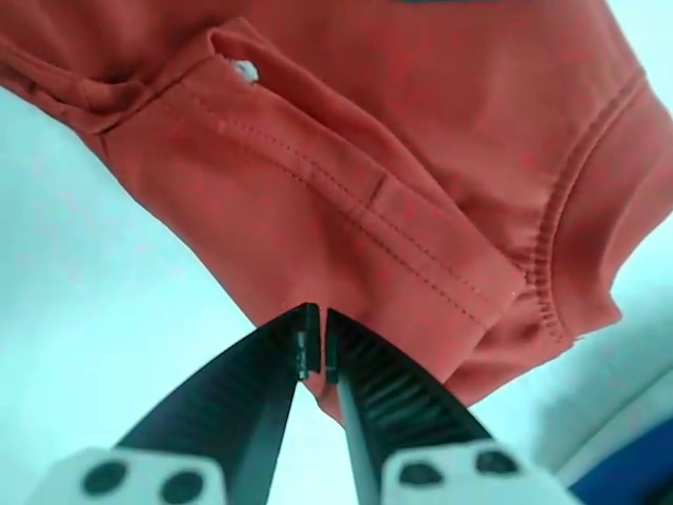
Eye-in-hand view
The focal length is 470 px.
Q: How far does the spot at pixel [376, 382] lie from the point of view of this shot?
A: 6.2 in
B: 3.9 in
A: B
Q: Find the distance between the spot at pixel [210, 383] and the camera.
A: 7.4 in
B: 3.9 in
A: B
Q: If I'm looking through this camera, how far away is the spot at pixel [651, 473]?
A: 9.9 in
B: 3.7 in
C: 6.0 in
A: C
